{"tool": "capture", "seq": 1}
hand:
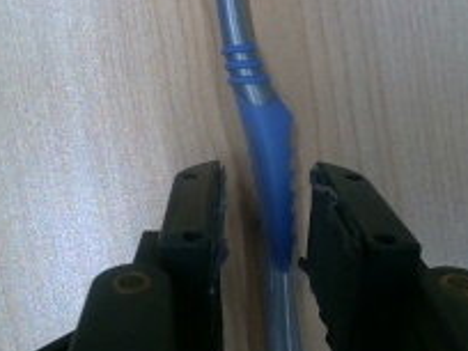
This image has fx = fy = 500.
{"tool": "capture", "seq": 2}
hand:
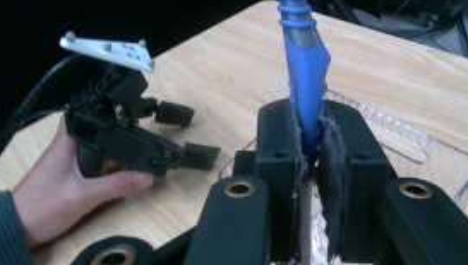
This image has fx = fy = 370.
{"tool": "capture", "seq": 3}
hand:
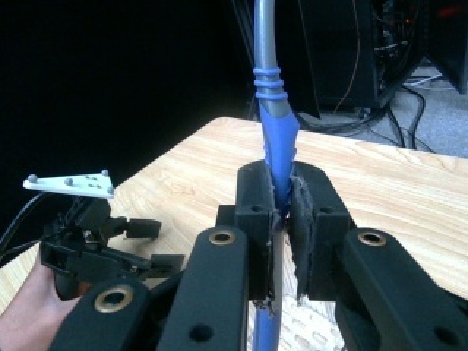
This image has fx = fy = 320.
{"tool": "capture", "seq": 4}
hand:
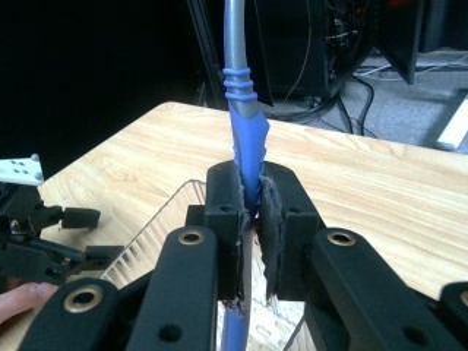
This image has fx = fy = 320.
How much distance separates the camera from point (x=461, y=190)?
Depth: 30.4 cm.

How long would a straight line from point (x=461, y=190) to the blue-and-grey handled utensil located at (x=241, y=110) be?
I get 29.6 cm.

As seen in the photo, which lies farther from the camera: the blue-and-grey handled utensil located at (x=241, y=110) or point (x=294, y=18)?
That's point (x=294, y=18).

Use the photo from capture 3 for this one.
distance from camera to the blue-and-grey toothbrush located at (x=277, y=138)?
I'd estimate 9.6 cm.

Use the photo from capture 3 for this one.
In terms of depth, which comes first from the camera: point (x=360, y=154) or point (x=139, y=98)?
I'd say point (x=360, y=154).

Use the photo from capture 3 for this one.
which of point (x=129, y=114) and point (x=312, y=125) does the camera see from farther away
Point (x=312, y=125) is deeper.

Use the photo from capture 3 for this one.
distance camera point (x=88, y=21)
Looks like 100.3 cm.

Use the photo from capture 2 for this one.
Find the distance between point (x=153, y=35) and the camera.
118.3 cm or so.

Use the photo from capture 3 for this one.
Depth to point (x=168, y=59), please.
About 122.7 cm from the camera.

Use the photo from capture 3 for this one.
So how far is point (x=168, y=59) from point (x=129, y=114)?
My estimate is 26.8 cm.

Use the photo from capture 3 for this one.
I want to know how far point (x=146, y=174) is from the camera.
Somewhere near 56.4 cm.

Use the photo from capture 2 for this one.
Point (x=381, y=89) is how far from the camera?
It's about 39.8 cm away.

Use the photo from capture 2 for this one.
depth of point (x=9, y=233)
Its depth is about 31.1 cm.

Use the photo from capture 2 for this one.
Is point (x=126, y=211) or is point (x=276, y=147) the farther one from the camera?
That would be point (x=126, y=211).

